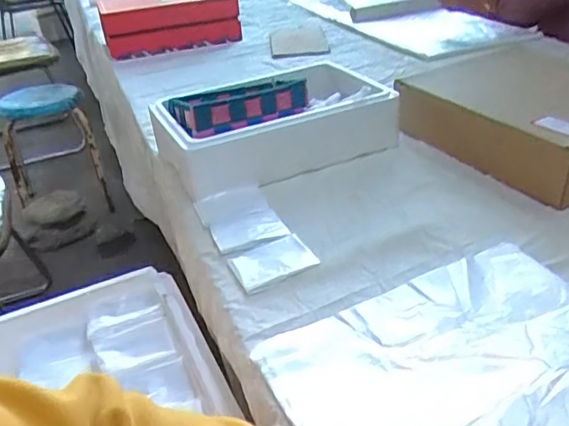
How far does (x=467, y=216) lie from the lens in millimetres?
659

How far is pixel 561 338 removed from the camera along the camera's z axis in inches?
19.36

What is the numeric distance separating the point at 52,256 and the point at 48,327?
1053mm

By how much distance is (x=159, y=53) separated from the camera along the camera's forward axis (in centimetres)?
128.3

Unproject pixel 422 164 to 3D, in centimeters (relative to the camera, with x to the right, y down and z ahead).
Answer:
(18.5, -6.4, 76.3)

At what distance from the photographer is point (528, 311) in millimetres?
524

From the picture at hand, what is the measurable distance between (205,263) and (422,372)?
0.284m

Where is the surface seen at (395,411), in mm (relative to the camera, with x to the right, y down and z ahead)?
(86, 154, 442)

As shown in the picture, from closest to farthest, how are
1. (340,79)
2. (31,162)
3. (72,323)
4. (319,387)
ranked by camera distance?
(319,387) → (72,323) → (340,79) → (31,162)

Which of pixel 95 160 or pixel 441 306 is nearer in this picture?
pixel 441 306

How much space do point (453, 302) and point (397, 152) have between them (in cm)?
30.7

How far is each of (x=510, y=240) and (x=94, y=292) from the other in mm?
499

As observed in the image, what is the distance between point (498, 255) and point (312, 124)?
29.5 cm

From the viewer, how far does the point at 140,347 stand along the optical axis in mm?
662

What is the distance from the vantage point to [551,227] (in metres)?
0.627

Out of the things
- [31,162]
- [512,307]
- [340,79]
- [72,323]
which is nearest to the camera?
[512,307]

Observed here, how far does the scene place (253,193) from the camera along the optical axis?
73.4cm

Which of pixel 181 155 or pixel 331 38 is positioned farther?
pixel 331 38

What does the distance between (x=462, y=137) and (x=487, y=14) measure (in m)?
0.631

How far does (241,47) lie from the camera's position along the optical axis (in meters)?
1.252

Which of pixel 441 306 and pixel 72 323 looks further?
pixel 72 323

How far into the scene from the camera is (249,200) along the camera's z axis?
0.729 m

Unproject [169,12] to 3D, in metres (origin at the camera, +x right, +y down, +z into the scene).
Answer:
(-0.253, -0.440, 1.252)
